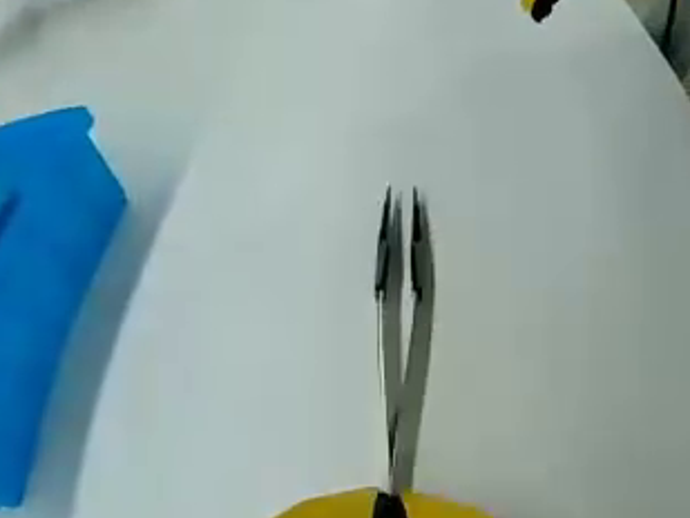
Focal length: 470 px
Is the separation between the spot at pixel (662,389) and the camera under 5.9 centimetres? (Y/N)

N.

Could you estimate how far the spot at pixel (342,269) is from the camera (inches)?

Roughly 6.7 inches.

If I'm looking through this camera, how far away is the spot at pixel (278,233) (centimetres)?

Roughly 18.6 centimetres.

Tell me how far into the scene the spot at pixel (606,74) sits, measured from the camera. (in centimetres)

Roughly 20.8 centimetres.

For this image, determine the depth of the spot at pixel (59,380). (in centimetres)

Roughly 16.7 centimetres.

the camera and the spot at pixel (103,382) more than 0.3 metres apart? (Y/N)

N.

